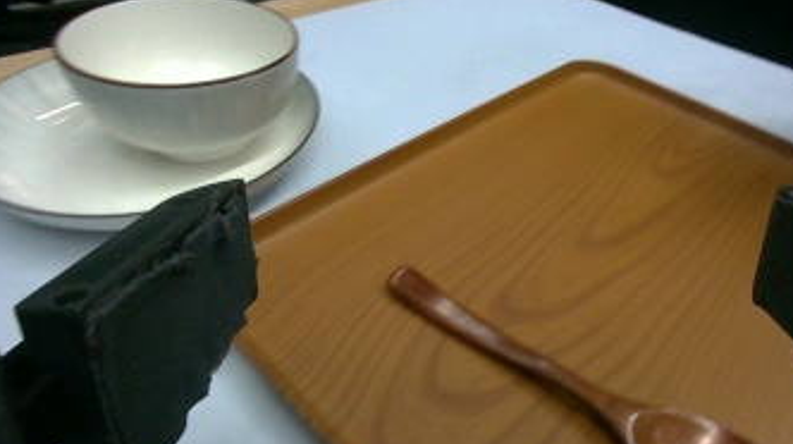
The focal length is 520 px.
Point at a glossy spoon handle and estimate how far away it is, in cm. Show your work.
Position in the image: (412, 287)
Endpoints: (391, 276), (606, 409)
Span in pixels = √((606 - 391)² + (409 - 276)²) = 253 px
Physical span ≈ 10.8 cm
Depth = focal length · physical span / span in pixels = 520 · 10.8 / 253 = 22.2 cm
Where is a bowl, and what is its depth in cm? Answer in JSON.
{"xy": [180, 60], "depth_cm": 30.8}
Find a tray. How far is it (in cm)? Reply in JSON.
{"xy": [574, 204], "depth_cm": 31.3}
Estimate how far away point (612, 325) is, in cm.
24.4
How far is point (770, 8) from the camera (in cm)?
96.7
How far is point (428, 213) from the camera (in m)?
0.29
